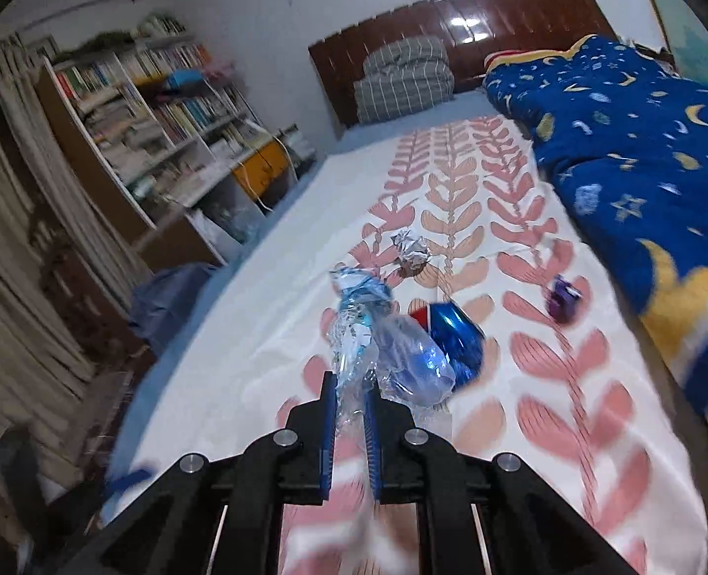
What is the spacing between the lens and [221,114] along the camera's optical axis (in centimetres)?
147.6

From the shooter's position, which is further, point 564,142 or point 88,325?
point 88,325

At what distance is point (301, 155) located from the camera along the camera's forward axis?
1.671m

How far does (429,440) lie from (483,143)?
75.0cm

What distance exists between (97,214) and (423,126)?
1.444 m

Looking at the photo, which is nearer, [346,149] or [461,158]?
[461,158]

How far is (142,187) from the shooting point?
102.5 centimetres

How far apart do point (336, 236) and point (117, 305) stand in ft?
3.878

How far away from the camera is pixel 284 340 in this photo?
37.7 centimetres

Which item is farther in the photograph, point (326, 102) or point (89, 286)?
point (326, 102)

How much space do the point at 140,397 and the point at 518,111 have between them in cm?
106.9

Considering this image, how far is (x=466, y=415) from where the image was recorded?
0.221 m

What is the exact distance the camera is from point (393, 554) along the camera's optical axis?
0.155 m

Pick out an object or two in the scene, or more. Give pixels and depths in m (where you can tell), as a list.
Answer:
- foil wad [412,254]: 0.412 m
- leaf-print sheet [570,412]: 0.175 m
- dented blue soda can [451,333]: 0.242 m
- crushed clear plastic bottle [372,338]
- purple wrapper [565,298]: 0.247 m
- wooden headboard [496,17]

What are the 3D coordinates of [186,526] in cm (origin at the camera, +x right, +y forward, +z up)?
(-3.5, 4.1, -4.9)

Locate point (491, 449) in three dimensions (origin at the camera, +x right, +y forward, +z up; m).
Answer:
(0.104, 0.187, -0.119)

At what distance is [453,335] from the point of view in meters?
0.240

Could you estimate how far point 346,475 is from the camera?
0.736ft
